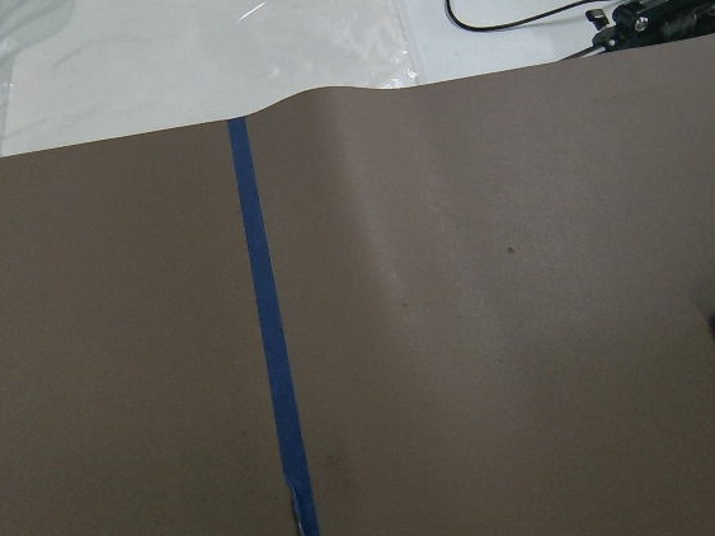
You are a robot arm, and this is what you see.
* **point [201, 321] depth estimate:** 27 cm
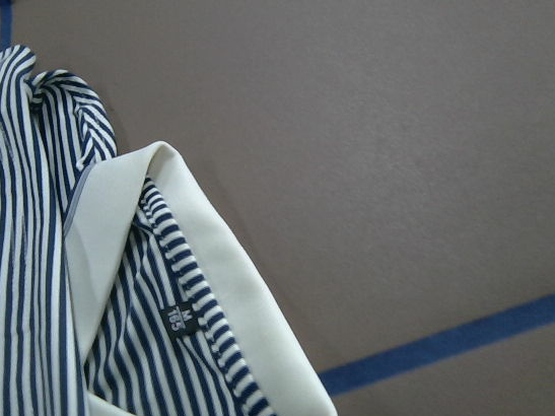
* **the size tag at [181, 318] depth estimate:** 19 cm
